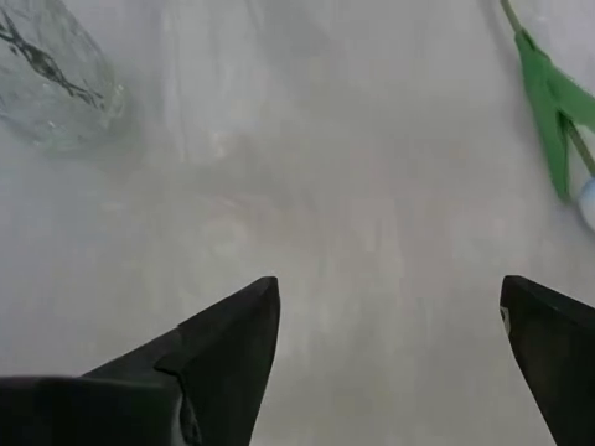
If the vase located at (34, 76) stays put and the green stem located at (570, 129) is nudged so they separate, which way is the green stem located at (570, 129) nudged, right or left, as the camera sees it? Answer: right
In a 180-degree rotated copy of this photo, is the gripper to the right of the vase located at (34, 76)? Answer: no
